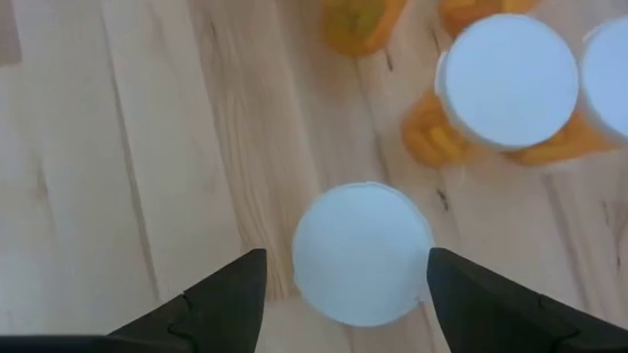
**Question:** what is distance of the bottle at [361, 16] to the camera
**Answer:** About 16.1 centimetres

**Question:** What translation of the gripper, in its own frame, lands the fingertips on the round white cap at [506, 82]?
**Answer:** Right 5.3 centimetres / up 4.9 centimetres / forward 2.9 centimetres

**Question:** Can you confirm the jaws are lined up with the bottle at [361, 16] to within 5 centimetres? (yes/no)
**Answer:** No

